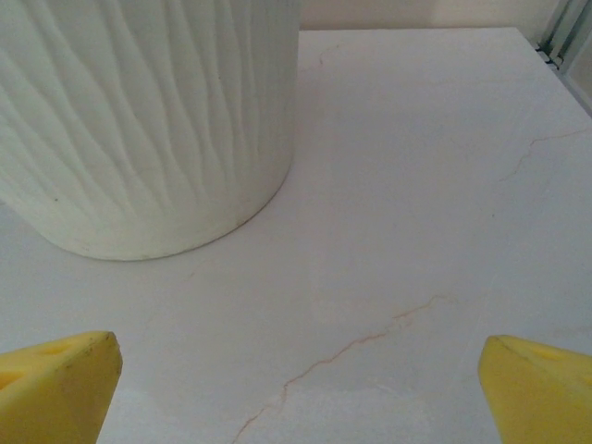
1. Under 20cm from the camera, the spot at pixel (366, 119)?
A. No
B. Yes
A
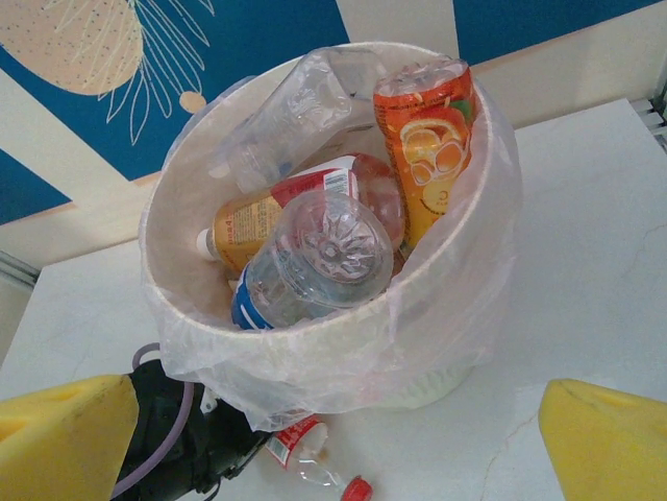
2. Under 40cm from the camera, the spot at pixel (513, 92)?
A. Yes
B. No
B
